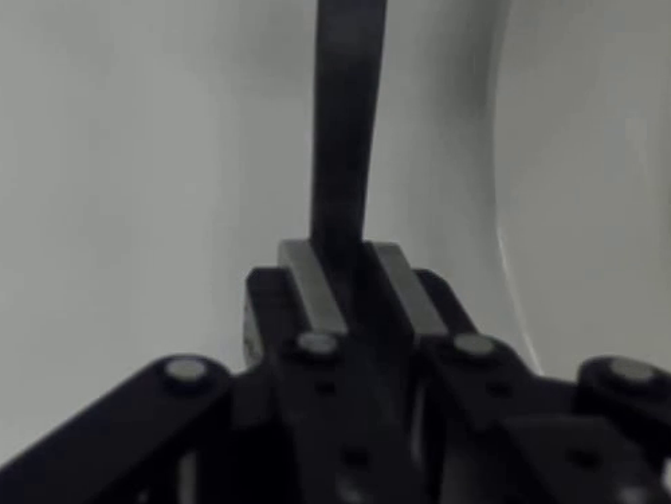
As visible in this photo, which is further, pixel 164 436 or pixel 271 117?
pixel 271 117

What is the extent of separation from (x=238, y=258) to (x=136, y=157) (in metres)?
0.03

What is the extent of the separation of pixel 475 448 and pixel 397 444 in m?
0.02

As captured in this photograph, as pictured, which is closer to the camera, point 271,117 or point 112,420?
point 112,420

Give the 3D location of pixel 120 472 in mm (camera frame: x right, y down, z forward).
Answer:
(-23, 24, 98)

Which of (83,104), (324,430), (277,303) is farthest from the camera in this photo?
(83,104)

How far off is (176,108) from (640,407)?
0.376ft

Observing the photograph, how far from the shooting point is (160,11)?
191mm

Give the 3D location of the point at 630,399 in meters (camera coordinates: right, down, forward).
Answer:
(0.036, 0.018, 0.125)

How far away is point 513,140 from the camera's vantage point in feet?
0.62

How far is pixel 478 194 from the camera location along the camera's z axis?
0.711ft

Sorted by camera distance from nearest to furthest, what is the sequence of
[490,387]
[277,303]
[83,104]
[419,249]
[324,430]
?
[324,430], [490,387], [277,303], [83,104], [419,249]

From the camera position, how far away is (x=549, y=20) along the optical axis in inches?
7.27

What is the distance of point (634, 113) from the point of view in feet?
0.66

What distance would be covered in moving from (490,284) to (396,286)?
0.248 ft

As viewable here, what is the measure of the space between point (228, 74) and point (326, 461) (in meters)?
0.12

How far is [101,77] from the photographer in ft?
0.63

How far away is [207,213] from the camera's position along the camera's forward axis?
0.21 metres

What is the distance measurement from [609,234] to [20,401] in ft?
0.45

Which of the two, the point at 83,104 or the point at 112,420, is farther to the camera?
the point at 83,104

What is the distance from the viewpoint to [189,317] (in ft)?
0.70

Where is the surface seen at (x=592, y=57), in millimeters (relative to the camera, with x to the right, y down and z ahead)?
(49, -39, 192)

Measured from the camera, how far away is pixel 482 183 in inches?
8.51
